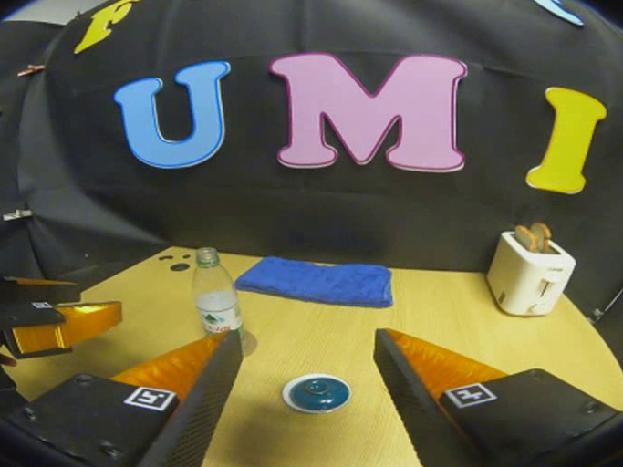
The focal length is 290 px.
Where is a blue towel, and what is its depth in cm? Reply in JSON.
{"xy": [346, 284], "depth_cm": 64.6}
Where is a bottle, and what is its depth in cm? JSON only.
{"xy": [216, 297], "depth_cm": 37.1}
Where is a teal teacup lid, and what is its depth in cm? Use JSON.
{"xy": [317, 393], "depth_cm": 33.6}
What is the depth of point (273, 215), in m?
0.712
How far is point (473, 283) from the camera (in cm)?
63.9
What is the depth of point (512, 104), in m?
0.428
